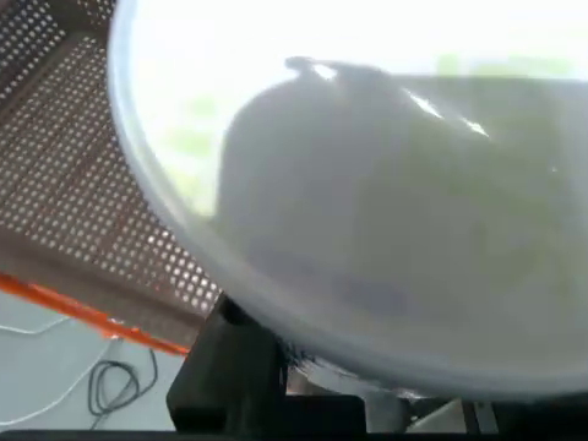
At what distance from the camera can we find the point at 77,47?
532 mm

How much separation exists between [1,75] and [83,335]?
0.719 metres

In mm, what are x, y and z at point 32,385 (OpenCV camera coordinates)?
(-605, 384, 987)

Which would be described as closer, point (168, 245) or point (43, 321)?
point (168, 245)

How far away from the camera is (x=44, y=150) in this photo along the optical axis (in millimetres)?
491

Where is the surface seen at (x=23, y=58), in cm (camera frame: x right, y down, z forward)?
(-31.3, -18.9, 50.1)

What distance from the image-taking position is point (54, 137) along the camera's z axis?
1.626 feet

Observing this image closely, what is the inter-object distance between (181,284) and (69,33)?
1.170 feet

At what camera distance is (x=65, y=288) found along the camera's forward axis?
16.03 inches

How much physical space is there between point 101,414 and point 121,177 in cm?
73.9

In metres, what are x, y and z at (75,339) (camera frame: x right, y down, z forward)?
(-0.526, 0.290, 1.019)

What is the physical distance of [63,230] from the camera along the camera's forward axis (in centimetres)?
46.1

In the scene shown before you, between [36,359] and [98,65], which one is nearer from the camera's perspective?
[98,65]

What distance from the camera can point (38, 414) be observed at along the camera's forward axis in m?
0.967

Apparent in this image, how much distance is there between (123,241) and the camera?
457mm

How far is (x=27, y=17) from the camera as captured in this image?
498 millimetres

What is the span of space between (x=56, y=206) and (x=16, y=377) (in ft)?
2.473

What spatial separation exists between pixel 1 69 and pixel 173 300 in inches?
13.00

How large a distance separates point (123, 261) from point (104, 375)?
2.236 ft

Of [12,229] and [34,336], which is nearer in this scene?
[12,229]

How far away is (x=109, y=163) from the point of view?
487 mm
